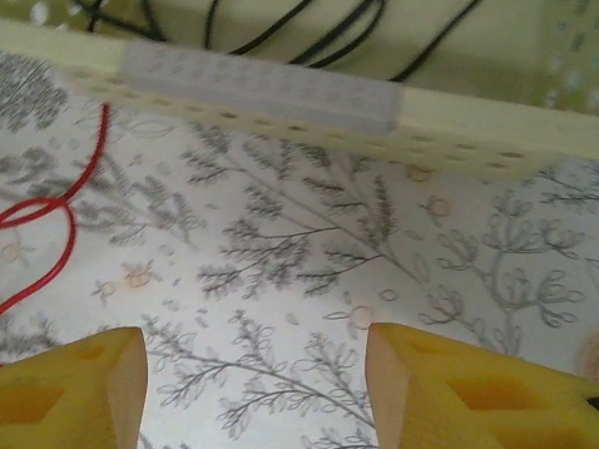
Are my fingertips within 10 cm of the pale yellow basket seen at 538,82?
no

